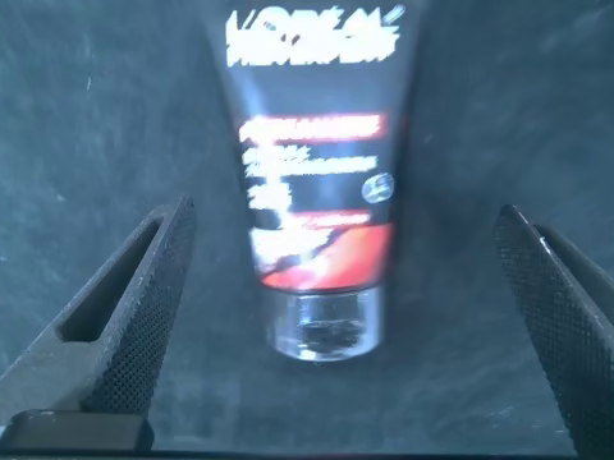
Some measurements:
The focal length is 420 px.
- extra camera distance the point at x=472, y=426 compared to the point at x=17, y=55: 3.9 inches
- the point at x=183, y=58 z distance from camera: 5.9 inches
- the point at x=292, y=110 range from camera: 5.5 inches
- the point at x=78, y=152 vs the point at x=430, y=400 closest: the point at x=78, y=152
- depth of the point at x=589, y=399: 3.2 inches
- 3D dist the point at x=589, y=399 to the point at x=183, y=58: 6.1 inches
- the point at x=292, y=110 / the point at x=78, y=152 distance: 3.4 inches
